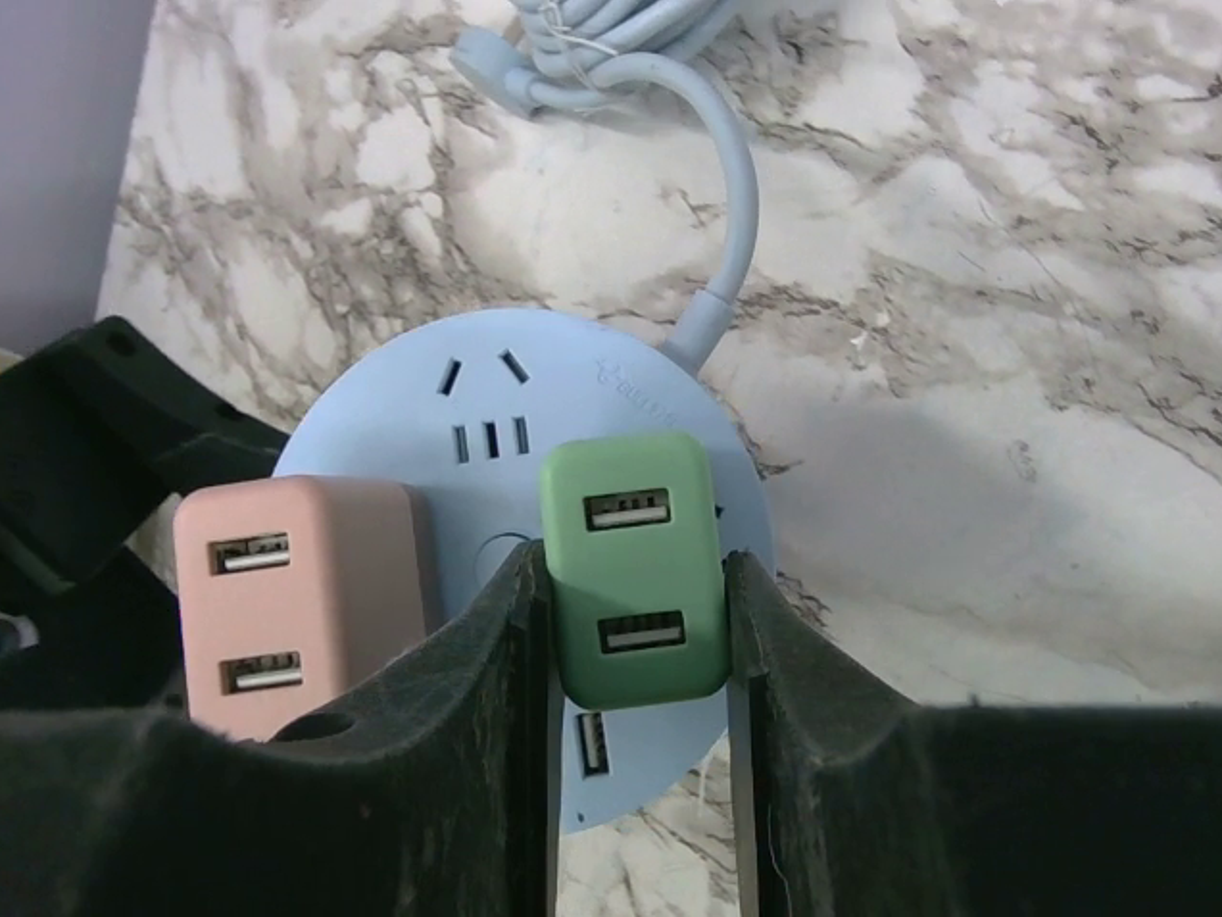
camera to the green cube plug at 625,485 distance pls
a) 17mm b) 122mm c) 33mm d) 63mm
b) 122mm
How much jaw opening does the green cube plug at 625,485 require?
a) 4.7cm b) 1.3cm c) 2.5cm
c) 2.5cm
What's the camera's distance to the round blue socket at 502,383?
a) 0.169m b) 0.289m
a) 0.169m
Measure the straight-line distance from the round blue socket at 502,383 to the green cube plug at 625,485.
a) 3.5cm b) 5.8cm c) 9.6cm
b) 5.8cm
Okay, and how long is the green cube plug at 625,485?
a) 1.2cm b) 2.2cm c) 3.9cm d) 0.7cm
c) 3.9cm
